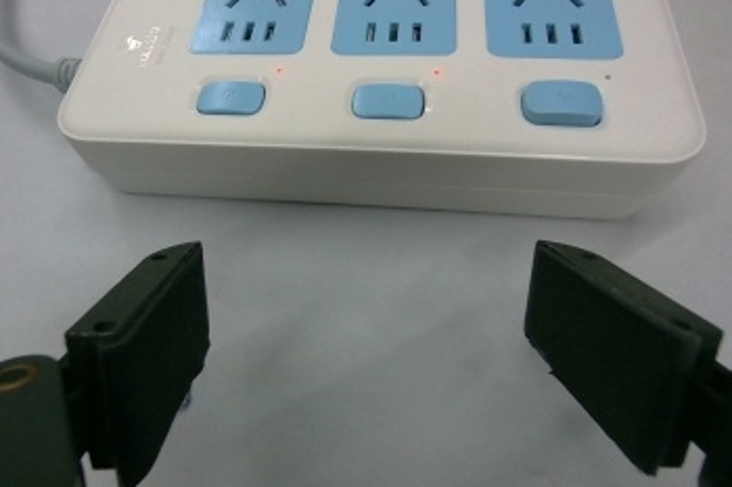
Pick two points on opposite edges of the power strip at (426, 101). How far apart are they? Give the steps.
Actual size ≈ 16.5 cm
Endpoints: (63, 101), (697, 101)
Apparent size = 697 - 63 = 634 px
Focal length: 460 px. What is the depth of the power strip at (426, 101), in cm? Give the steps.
Depth = focal length * actual size / apparent size = 460 * 16.5 / 634 = 12.0 cm
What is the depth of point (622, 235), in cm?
12.6
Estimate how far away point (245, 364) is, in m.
0.118
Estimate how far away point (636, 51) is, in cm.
11.7
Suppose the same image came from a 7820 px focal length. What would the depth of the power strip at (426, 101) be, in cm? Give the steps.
Depth = focal length * actual size / apparent size = 7820 * 16.5 / 634 = 203.5 cm
